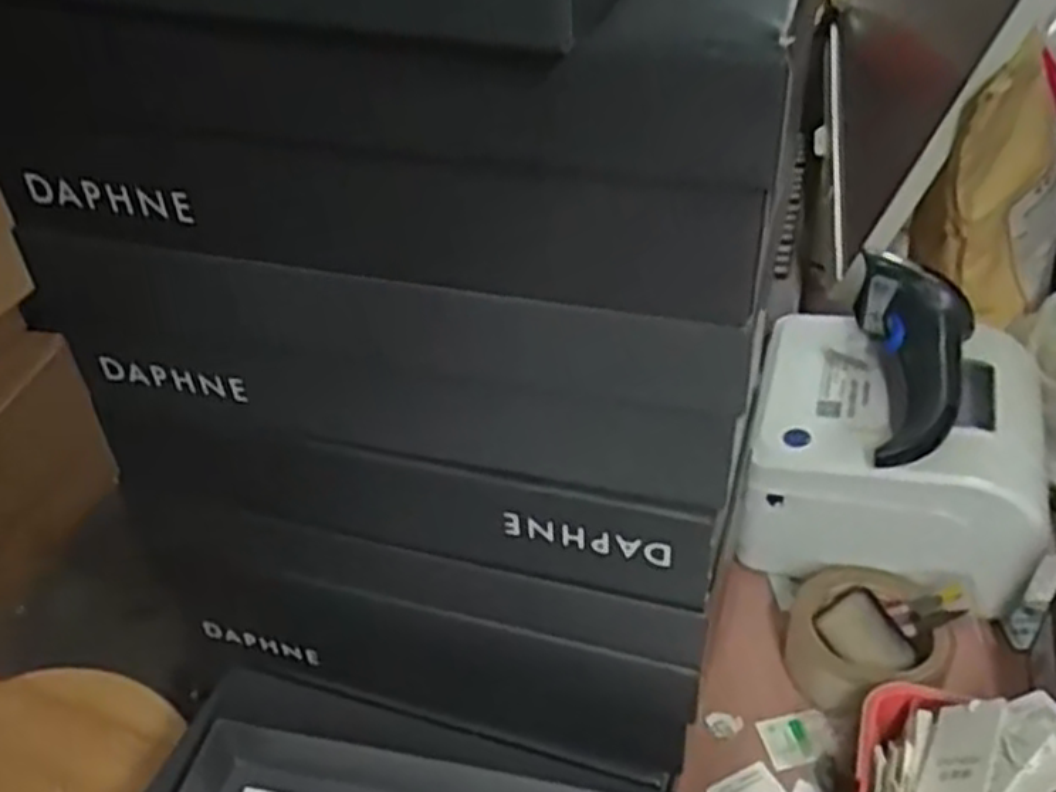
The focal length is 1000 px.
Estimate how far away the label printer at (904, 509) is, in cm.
70.9
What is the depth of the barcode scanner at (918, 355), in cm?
67.1
